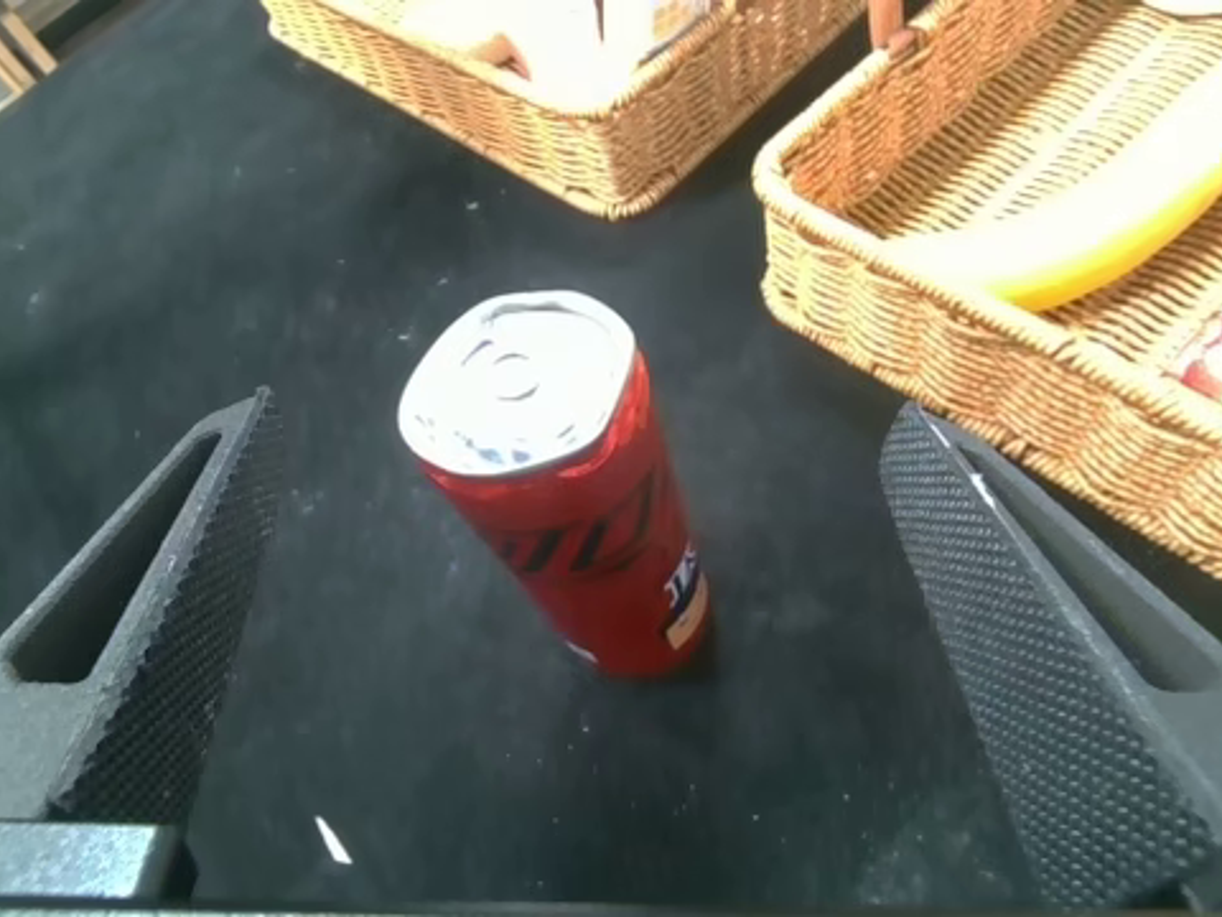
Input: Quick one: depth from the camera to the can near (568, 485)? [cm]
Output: 18.7 centimetres
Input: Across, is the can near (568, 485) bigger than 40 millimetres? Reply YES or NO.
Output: YES
